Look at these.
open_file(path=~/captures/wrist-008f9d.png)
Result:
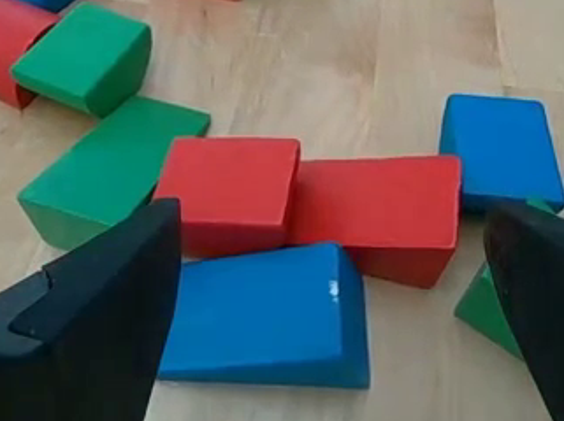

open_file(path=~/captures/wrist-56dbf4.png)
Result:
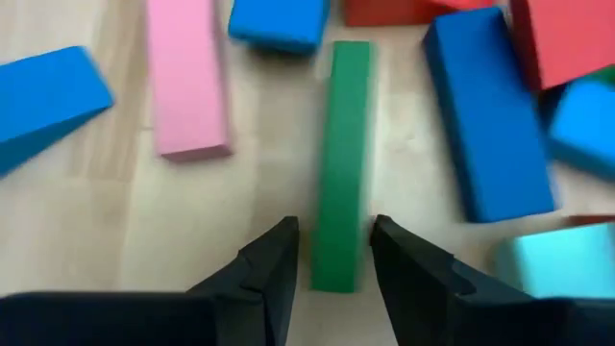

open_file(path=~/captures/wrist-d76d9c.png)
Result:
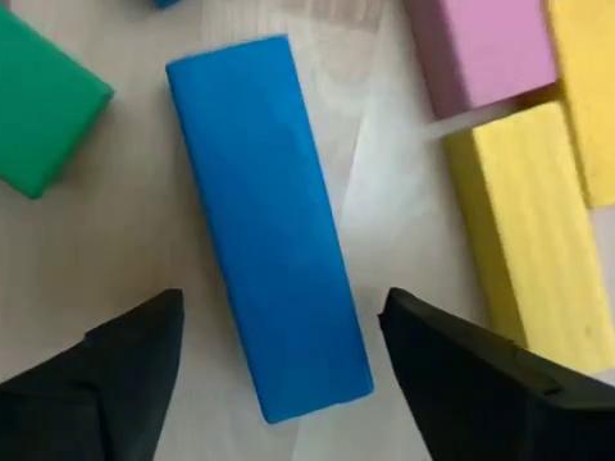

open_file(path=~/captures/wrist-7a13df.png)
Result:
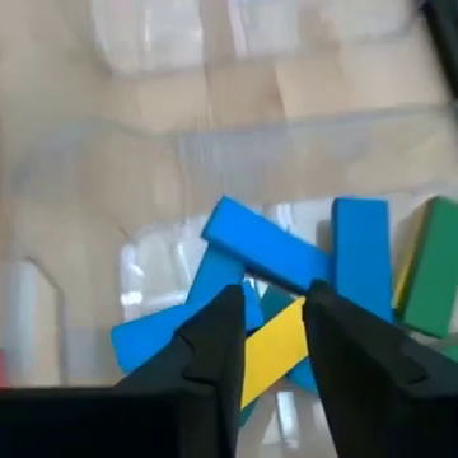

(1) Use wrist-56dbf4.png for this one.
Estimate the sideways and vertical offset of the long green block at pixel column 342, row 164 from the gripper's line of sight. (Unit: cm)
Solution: Right 0.0 centimetres, then up 2.5 centimetres.
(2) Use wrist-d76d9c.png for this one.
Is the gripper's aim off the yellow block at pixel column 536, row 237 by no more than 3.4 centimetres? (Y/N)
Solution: N.
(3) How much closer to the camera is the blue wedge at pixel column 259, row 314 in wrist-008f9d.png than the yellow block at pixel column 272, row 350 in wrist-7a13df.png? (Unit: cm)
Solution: 7.1 centimetres.
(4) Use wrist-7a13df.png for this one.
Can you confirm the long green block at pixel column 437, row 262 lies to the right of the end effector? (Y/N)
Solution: Y.
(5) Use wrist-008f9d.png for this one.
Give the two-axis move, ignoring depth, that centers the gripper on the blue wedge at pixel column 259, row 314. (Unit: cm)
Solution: Left 1.4 centimetres, then down 3.2 centimetres.
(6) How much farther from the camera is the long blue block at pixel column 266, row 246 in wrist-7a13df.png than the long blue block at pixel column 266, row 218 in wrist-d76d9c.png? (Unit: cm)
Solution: 12.5 centimetres.
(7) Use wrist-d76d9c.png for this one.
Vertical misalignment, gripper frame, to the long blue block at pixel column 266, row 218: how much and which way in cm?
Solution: Up 2.5 centimetres.
